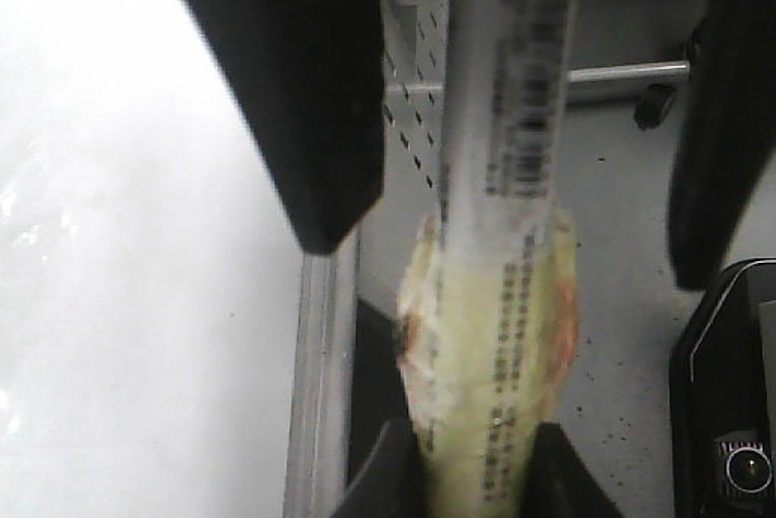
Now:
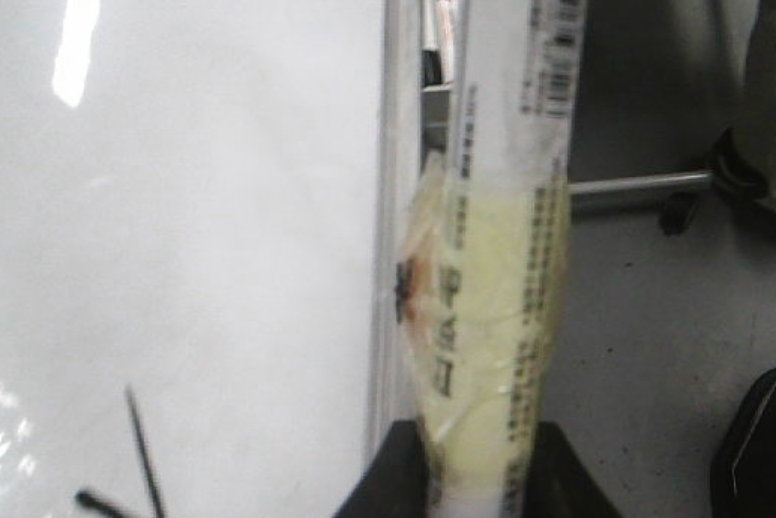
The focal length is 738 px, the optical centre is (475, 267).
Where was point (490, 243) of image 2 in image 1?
moved
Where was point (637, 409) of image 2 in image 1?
[602, 301]
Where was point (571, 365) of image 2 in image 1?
hidden
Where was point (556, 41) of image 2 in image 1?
moved
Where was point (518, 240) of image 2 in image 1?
moved
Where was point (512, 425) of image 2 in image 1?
moved
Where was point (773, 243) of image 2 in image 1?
hidden
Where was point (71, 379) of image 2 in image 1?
out of view
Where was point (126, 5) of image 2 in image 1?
out of view
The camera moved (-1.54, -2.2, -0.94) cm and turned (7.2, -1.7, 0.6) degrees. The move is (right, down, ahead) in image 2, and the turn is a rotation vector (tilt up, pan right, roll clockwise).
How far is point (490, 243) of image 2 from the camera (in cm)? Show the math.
In image 1: it moved, so can't triangulate
Estimated depth ≈ 9.1 cm
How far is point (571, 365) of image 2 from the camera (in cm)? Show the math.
In image 1: hidden, so can't triangulate
Estimated depth ≈ 110.5 cm
